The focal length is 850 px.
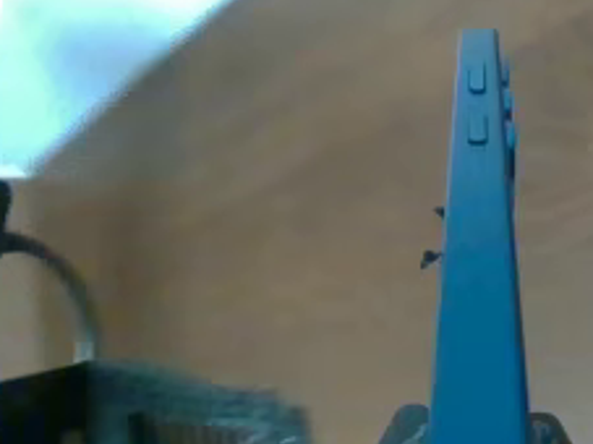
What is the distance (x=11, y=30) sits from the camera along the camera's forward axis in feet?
2.271

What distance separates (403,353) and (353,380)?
0.168ft

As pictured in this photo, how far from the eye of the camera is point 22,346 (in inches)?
38.86

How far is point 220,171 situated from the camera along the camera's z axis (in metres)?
0.673

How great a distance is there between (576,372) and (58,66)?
0.540m

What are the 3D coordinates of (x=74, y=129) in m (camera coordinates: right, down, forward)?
(-0.216, -0.096, 0.924)

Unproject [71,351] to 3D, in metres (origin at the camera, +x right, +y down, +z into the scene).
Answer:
(-0.210, 0.124, 0.916)

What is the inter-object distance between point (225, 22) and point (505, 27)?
0.972ft

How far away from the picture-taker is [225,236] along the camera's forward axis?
66.9cm

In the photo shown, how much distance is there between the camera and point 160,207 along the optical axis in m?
0.759

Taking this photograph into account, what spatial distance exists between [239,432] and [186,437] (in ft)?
0.057

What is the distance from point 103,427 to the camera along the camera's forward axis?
0.299 m

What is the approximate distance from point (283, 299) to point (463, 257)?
506 millimetres

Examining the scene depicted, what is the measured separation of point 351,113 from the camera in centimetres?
53.4

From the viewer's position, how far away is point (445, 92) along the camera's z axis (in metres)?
0.460

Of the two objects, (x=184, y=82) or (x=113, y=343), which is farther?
(x=113, y=343)

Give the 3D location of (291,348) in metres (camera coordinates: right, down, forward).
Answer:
(0.000, 0.084, 0.595)

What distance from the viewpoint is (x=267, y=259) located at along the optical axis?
0.619 meters

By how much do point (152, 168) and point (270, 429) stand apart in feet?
1.698
